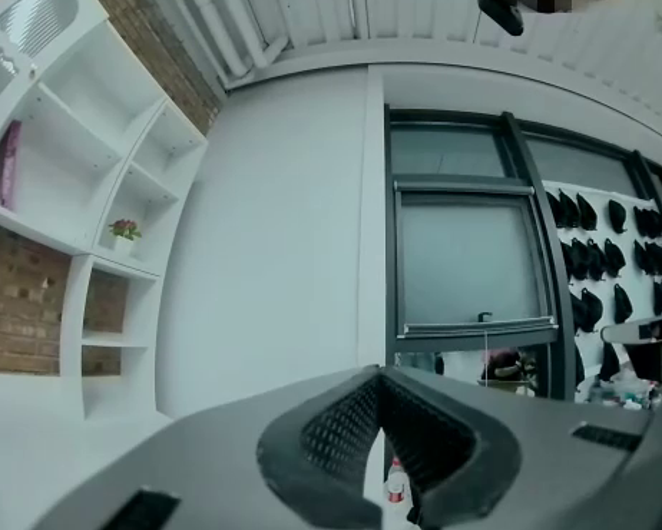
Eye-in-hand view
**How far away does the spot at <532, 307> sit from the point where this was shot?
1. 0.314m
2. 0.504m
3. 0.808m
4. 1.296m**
3

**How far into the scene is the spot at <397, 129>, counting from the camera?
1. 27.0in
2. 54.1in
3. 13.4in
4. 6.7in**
2

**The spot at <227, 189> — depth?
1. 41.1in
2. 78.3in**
1

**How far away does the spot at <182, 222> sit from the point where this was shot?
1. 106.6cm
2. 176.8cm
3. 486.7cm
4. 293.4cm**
1

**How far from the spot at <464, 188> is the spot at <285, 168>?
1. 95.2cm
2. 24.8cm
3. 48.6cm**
1

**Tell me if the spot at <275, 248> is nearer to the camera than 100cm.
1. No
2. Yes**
2

